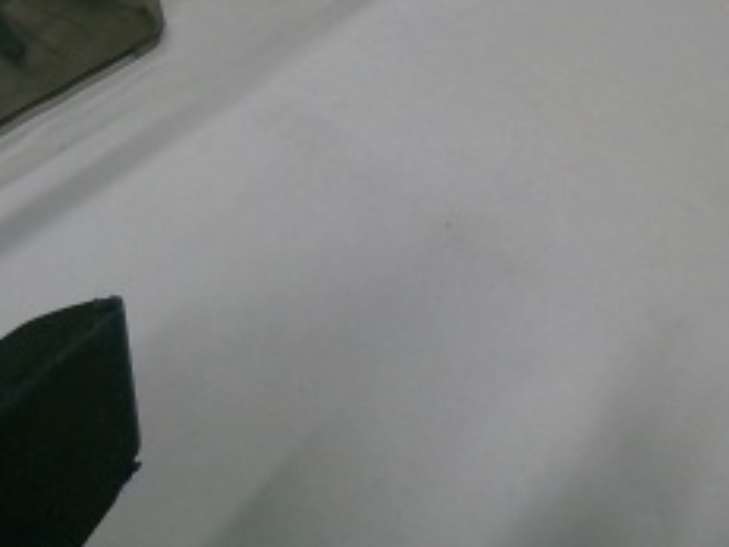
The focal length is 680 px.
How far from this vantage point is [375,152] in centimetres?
17.3

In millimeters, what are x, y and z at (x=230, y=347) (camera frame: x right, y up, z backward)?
(-27, -15, -139)

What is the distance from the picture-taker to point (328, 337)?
14.1cm

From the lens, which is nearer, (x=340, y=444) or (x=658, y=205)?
(x=340, y=444)

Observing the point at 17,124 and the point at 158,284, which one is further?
the point at 17,124

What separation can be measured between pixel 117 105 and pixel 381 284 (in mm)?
86

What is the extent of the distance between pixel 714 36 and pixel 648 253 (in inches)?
3.90

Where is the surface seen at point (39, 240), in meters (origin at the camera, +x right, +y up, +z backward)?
(-0.071, 0.007, -0.153)

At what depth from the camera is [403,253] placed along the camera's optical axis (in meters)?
0.155

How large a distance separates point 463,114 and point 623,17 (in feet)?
0.246

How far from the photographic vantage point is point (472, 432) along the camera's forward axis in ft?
0.426

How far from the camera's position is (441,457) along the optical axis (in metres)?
0.127

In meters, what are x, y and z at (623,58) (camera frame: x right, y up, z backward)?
(0.078, 0.065, -0.201)

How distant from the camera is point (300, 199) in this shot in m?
0.163

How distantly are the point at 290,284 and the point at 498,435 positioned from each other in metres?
0.054

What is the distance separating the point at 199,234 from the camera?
156 mm

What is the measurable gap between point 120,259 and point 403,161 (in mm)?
70

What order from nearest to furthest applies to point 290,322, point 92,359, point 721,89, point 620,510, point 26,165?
point 92,359
point 620,510
point 290,322
point 26,165
point 721,89

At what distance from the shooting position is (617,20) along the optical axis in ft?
0.695

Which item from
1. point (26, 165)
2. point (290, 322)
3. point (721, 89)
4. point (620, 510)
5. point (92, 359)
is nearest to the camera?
point (92, 359)

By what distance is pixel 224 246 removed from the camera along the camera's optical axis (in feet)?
0.505

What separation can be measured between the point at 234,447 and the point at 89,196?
0.072m

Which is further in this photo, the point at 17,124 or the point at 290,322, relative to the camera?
the point at 17,124
